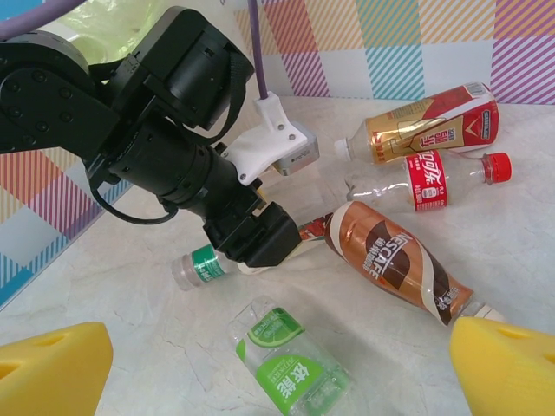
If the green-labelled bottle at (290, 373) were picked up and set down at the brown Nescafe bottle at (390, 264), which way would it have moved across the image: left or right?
right

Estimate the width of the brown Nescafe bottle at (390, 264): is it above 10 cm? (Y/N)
N

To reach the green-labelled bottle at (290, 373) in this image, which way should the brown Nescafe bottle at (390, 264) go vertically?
down

